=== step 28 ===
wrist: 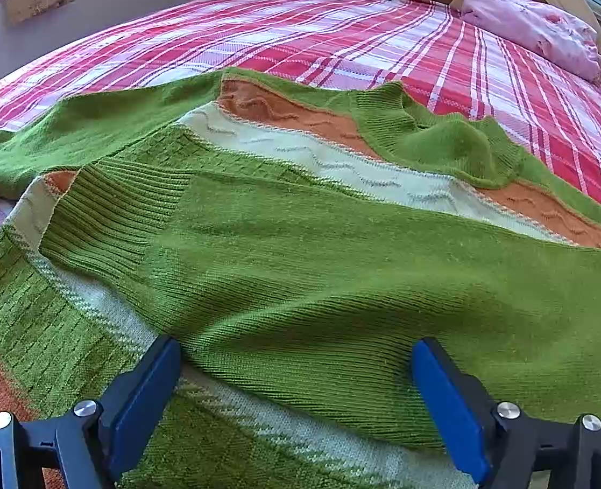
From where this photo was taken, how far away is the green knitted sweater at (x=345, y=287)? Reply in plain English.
It's about 119 millimeters away.

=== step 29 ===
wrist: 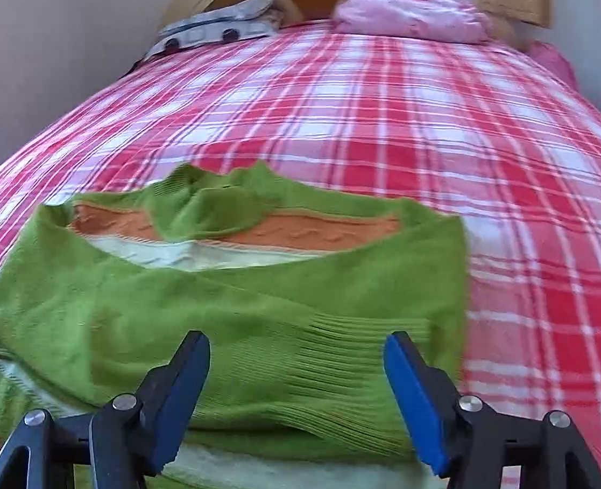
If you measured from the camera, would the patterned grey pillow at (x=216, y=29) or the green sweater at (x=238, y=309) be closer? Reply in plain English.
The green sweater is nearer the lens.

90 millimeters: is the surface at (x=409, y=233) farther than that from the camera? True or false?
True.

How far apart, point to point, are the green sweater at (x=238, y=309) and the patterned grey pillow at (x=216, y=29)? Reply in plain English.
About 1374 millimeters apart.

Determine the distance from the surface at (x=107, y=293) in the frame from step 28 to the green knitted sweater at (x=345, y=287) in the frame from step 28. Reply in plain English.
Roughly 98 millimeters in a straight line.

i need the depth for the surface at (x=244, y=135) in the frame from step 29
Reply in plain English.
Estimated at 405 millimeters.

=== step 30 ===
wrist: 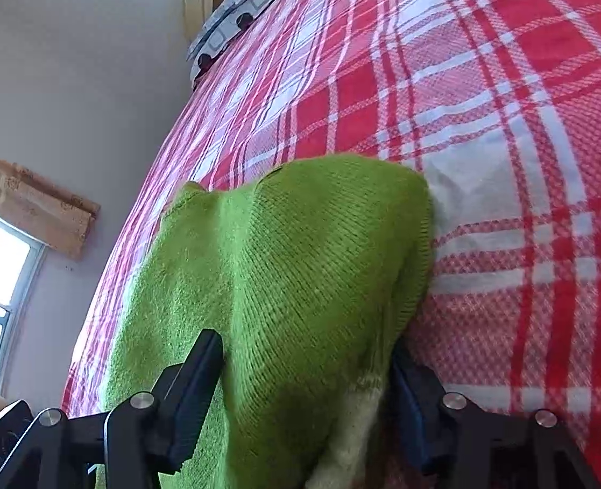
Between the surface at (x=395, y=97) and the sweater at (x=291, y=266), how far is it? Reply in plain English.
They're about 125 millimeters apart.

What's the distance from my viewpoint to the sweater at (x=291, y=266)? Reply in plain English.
Its depth is about 104 millimeters.

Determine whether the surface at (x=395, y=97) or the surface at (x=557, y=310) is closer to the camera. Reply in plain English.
the surface at (x=557, y=310)

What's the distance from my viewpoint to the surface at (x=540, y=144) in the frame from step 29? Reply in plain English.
Looks like 332 millimeters.

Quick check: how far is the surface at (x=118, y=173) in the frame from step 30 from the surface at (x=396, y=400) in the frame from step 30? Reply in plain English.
That's roughly 1962 millimeters.

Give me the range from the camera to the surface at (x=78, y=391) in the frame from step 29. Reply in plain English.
147 millimeters from the camera.

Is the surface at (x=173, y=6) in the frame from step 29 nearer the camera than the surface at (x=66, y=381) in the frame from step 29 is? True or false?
False.

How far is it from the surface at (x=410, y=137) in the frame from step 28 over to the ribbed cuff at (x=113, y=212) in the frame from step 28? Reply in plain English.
They're about 189 millimeters apart.

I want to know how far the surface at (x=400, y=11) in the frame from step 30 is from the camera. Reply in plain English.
Maybe 211 millimeters.

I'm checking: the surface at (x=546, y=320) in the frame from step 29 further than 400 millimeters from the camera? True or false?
False.

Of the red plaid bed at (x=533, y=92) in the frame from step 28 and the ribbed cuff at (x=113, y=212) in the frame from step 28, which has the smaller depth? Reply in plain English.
The ribbed cuff is nearer.

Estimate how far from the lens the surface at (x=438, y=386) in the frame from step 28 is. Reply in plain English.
Its depth is about 83 millimeters.

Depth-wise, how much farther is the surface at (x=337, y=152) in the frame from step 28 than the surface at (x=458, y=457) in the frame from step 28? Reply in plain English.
About 139 millimeters further away.

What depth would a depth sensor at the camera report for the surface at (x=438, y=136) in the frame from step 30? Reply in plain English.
The depth is 134 millimeters.

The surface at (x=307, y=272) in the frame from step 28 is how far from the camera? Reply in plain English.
It's roughly 128 millimeters from the lens.

